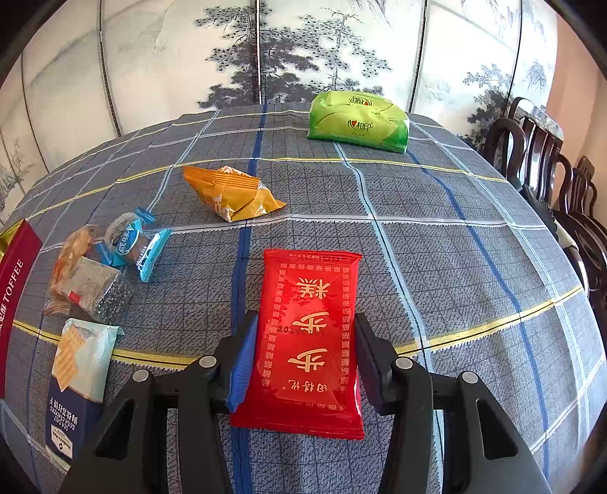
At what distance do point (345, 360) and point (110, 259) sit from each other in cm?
18.3

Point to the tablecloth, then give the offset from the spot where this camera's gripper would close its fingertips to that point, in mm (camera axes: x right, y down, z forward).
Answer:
[455, 247], offset (128, -45, 41)

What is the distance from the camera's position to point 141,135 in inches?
14.22

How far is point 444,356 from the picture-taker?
0.11 metres

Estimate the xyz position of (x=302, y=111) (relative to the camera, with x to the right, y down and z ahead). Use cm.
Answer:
(-0.3, -27.8, 38.4)

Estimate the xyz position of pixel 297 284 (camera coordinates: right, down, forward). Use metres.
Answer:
(-0.004, 0.015, 0.127)

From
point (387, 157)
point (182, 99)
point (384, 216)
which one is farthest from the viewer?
point (182, 99)

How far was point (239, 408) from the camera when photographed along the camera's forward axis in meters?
0.09

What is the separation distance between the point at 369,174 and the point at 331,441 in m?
0.24

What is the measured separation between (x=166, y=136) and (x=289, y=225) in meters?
0.34

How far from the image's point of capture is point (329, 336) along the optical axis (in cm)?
10.8

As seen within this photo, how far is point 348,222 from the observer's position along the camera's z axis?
18.2 cm

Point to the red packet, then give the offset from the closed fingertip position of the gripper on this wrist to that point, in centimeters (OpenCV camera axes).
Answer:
(309, 334), offset (0.1, 0.1, -2.0)

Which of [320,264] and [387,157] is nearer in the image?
[320,264]

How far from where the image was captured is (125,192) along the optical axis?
21.5 centimetres

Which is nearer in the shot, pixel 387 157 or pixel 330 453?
pixel 330 453

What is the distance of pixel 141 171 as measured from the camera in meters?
0.25

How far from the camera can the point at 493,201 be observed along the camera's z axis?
227 millimetres

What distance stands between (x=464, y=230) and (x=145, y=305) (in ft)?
0.89
